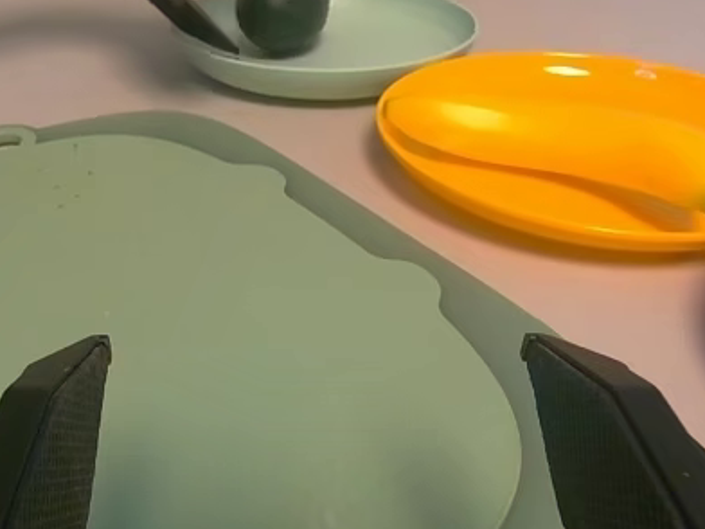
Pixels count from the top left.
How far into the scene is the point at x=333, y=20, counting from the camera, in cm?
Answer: 49.6 cm
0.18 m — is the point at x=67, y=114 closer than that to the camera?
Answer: No
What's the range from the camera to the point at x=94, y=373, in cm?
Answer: 11.2 cm
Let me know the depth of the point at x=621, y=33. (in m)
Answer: 0.496 m
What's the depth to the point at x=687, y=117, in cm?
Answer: 37.4 cm
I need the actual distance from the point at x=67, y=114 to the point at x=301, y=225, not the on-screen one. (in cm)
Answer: 16.9 cm
